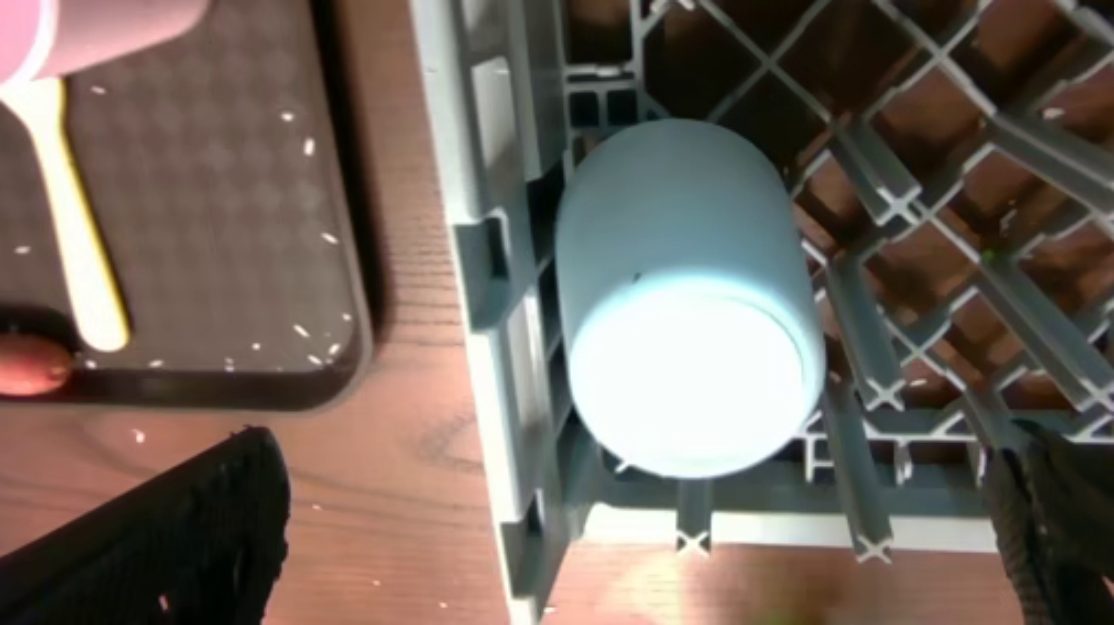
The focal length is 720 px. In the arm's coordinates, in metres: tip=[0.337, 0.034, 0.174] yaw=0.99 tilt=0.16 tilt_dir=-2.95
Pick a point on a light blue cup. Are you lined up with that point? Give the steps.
Light blue cup: at (683, 309)
Going straight down, the gripper lands at: (654, 307)
Offset right in the image ~ 0.006 m
Offset up in the image ~ 0.000 m
Image right, in the arm's axes = (cos(yaw), sin(yaw)) = (cos(0.99), sin(0.99)) = (0.549, 0.836)
Image up, in the arm's axes = (-sin(yaw), cos(yaw)) = (-0.836, 0.549)
Move = offset right * image right + offset up * image up = 0.006 * (0.549, 0.836) + 0.000 * (-0.836, 0.549) = (0.003, 0.005) m
New position = tip + move = (0.337, 0.034) + (0.003, 0.005) = (0.340, 0.039) m
Length of the move = sqrt(0.003**2 + 0.005**2) = 0.006 m
Lined up (within 0.02 m)? 0.006 < 0.02, so yes
